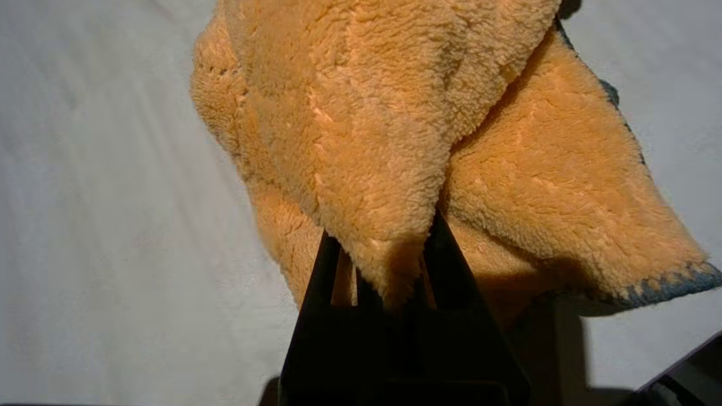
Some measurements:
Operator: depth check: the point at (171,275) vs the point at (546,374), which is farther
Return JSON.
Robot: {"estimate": "point at (171,275)"}
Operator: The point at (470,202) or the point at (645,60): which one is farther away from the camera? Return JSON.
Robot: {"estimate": "point at (645,60)"}
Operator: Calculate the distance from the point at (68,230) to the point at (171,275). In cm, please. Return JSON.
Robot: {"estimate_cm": 5.4}
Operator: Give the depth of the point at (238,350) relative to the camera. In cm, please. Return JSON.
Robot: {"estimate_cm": 15.2}
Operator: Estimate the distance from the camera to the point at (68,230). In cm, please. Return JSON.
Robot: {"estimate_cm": 17.3}
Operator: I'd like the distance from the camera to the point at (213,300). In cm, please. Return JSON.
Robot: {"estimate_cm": 15.8}
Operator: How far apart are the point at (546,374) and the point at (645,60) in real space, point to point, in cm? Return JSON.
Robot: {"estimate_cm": 11.6}
